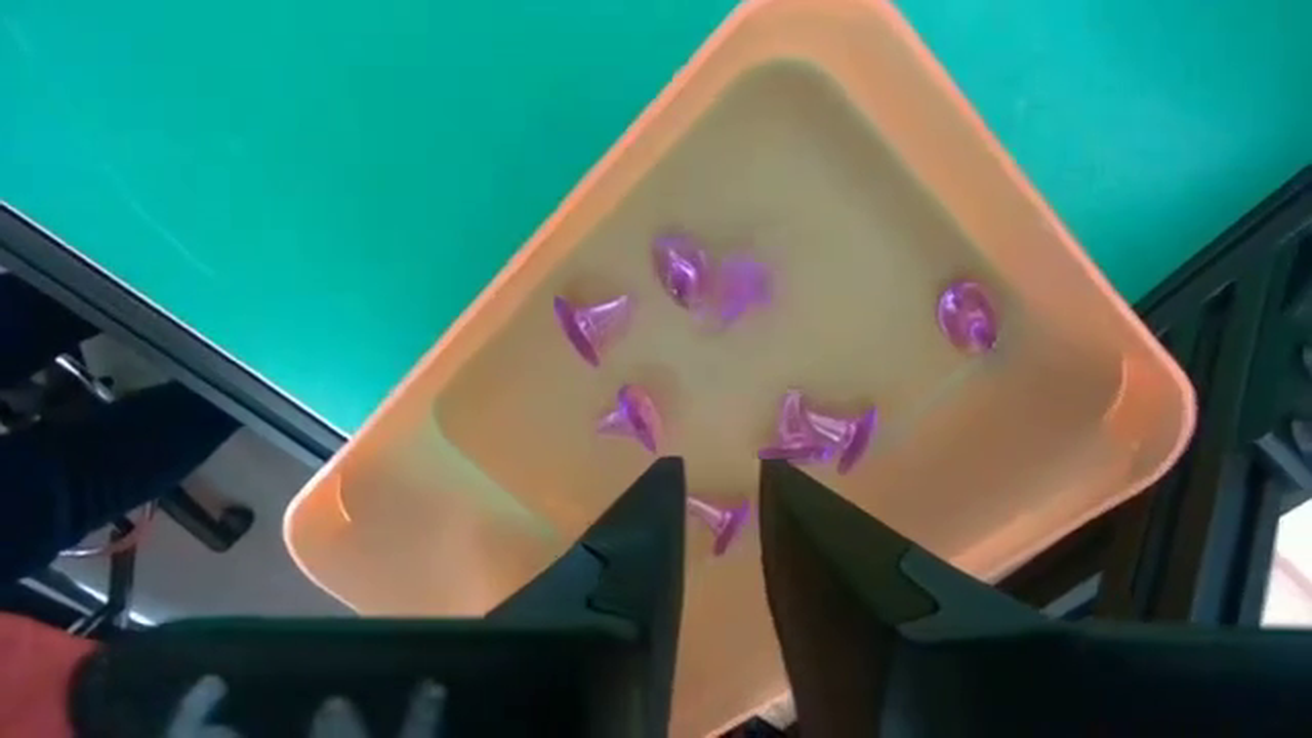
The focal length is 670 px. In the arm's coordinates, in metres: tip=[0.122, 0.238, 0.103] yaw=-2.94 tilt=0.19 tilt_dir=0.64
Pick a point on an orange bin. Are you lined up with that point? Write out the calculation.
Orange bin: pixel (1067, 351)
Where the gripper would land: (753, 300)
Gap right in the picture ≈ 0.083 m
Gap up in the picture ≈ -0.005 m
Picture right, in the arm's axes = (cos(yaw), sin(yaw)) = (cos(-2.94), sin(-2.94)) = (-0.980, -0.200)
Picture up, in the arm's axes = (-sin(yaw), cos(yaw)) = (0.200, -0.980)
Move = gap right × picture right + gap up × picture up = 0.083 × (-0.980, -0.200) + (-0.005) × (0.200, -0.980) = (-0.082, -0.012) m
Goal = tip + move = (0.122, 0.238) + (-0.082, -0.012) = (0.040, 0.226) m
Distance to move = √((-0.082)² + (-0.012)²) = 0.083 m
Lined up (within 0.02 m)? 0.083 ≥ 0.02, so no
